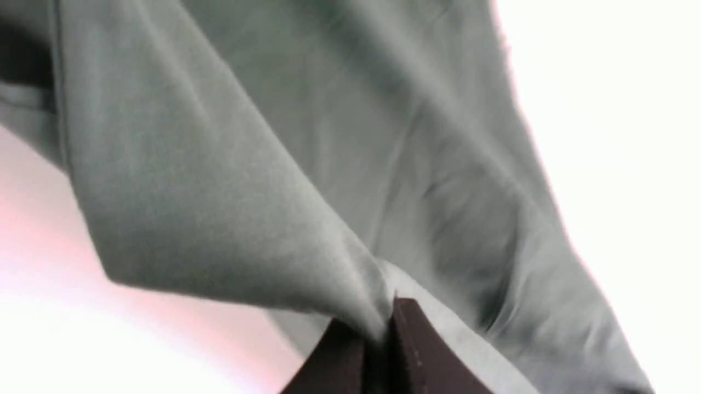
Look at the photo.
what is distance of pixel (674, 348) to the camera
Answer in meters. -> 0.360 m
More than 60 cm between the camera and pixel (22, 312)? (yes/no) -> no
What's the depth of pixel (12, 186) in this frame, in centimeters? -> 24.7 cm
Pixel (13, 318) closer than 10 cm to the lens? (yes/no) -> no
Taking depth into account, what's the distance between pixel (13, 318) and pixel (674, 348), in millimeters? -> 417 mm
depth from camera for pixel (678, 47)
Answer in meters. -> 0.369 m
